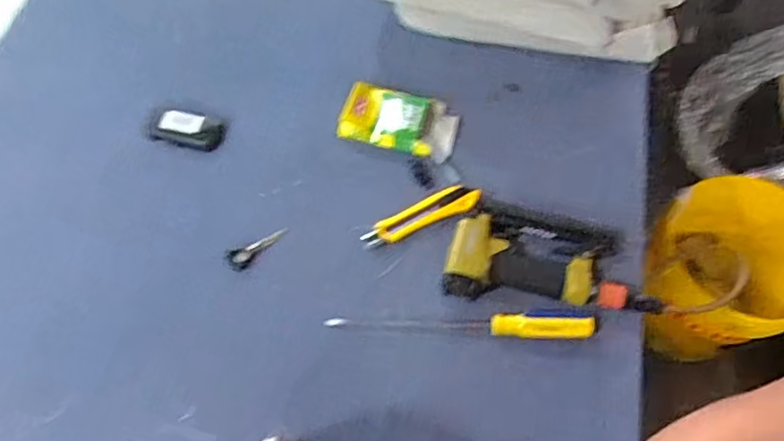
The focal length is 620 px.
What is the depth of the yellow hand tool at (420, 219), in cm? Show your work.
Edges: (360, 240), (481, 190)
Real size parallel to the image plane ≈ 17.2 cm
Size in the image = √((481 − 360)² + (240 − 190)²) = 131 px
Distance = focal length × real size / size in the image = 620 × 17.2 / 131 = 81.4 cm
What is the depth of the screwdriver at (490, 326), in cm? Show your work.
Edges: (323, 324), (599, 324)
Real size parallel to the image plane ≈ 32.8 cm
Size in the image = 599 − 323 = 276 px
Distance = focal length × real size / size in the image = 620 × 32.8 / 276 = 73.7 cm
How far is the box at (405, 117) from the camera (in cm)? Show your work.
Edges: (343, 105), (457, 135)
Real size parallel to the image plane ≈ 16.5 cm
Size in the image = √((457 − 343)² + (135 − 105)²) = 118 px
Distance = focal length × real size / size in the image = 620 × 16.5 / 118 = 86.7 cm
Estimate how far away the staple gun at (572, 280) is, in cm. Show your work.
Edges: (442, 288), (663, 304)
Real size parallel to the image plane ≈ 27.5 cm
Size in the image = √((663 − 442)² + (304 − 288)²) = 222 px
Distance = focal length × real size / size in the image = 620 × 27.5 / 222 = 76.8 cm
